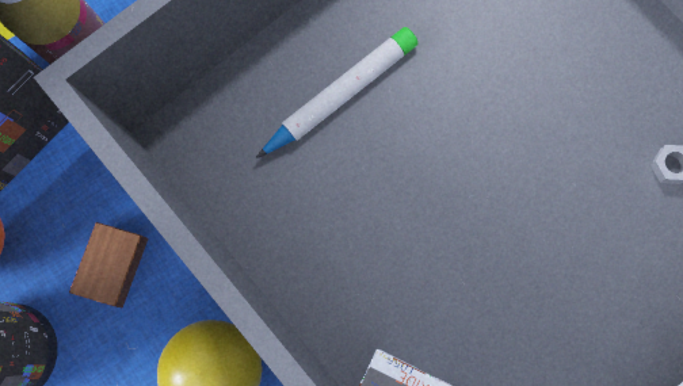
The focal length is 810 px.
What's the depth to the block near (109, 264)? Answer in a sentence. I'd estimate 58.0 cm.
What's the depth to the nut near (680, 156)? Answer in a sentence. I'd estimate 56.8 cm.
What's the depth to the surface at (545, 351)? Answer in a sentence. I'd estimate 55.8 cm.
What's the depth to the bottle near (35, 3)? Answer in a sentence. I'd estimate 51.4 cm.
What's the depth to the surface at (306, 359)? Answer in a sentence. I'd estimate 50.9 cm.
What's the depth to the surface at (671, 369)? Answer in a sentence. I'd estimate 54.8 cm.
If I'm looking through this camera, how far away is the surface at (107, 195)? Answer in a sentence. I'd estimate 60.8 cm.
